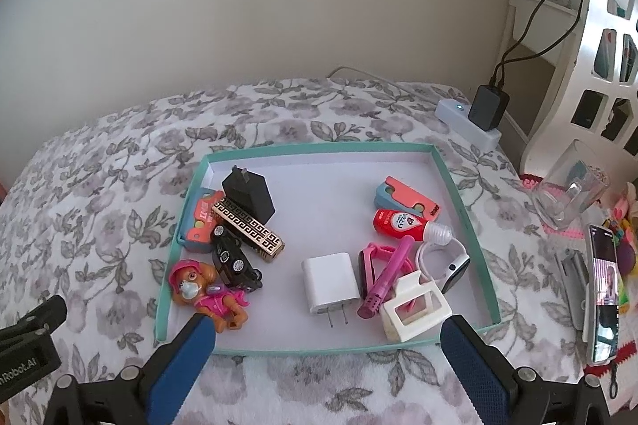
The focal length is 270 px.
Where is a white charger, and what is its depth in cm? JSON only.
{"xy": [327, 282], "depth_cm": 21.4}
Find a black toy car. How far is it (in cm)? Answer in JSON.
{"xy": [230, 255], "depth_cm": 22.2}
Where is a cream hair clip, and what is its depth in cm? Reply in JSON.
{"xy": [413, 311], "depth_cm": 20.1}
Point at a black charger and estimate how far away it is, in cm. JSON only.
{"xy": [250, 191], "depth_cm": 23.8}
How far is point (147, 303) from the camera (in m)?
0.23
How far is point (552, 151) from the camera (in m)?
0.30
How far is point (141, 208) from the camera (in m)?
0.30
